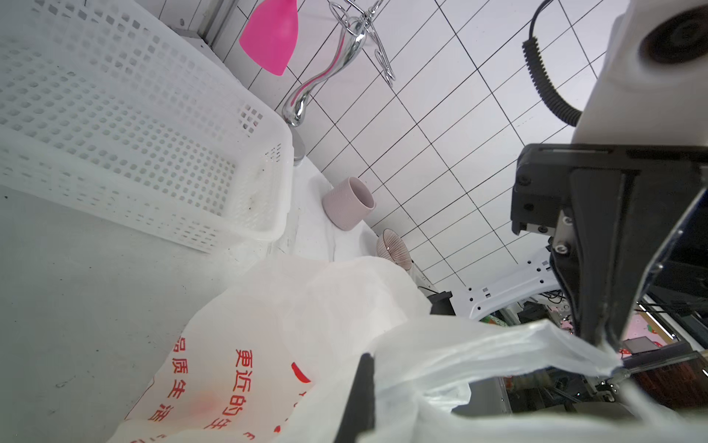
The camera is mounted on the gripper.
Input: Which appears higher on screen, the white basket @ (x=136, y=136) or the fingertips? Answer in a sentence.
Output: In the photo, the white basket @ (x=136, y=136) appears higher than the fingertips.
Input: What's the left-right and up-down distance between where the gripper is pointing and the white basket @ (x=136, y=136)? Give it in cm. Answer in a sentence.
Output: Slide 30.9 centimetres to the left and 3.5 centimetres up.
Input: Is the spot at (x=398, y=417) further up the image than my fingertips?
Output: No.
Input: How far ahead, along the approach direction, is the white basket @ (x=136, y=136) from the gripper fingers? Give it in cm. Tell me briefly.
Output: Something like 28.4 centimetres.
